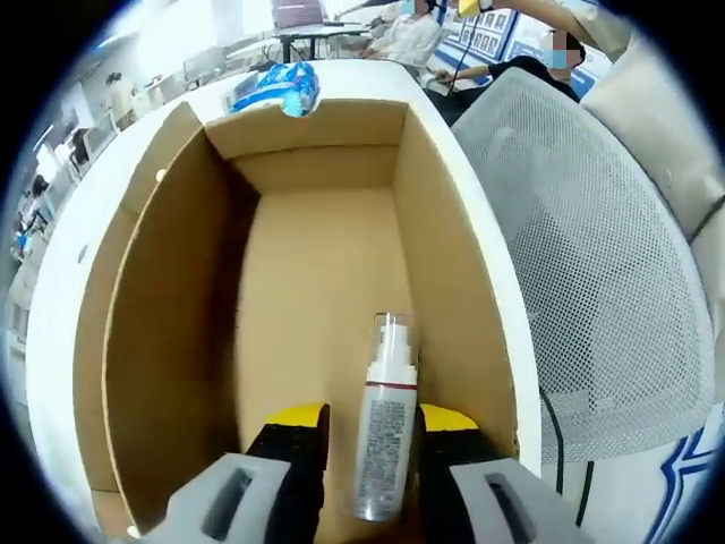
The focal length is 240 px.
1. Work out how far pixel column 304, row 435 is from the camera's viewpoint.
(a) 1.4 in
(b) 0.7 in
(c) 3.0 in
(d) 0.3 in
c
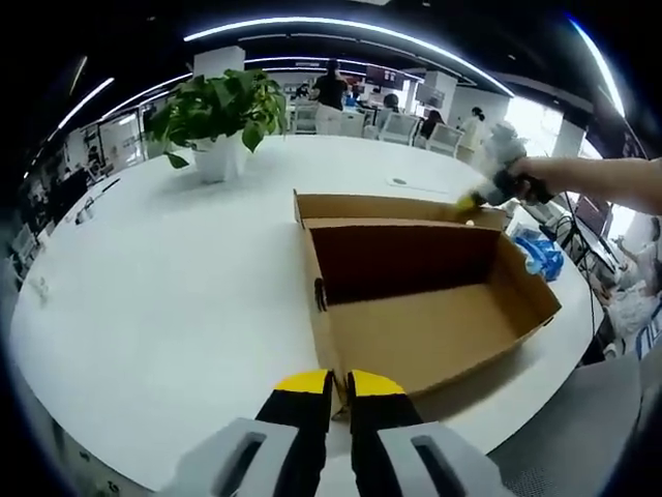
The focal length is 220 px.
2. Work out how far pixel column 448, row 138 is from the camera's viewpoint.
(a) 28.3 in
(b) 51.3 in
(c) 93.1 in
c
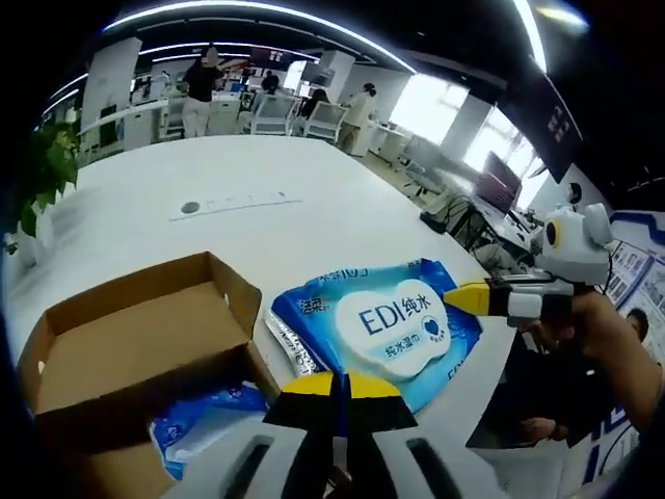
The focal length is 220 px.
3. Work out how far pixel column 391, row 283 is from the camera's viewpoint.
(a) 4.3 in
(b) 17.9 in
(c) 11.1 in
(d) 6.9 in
d
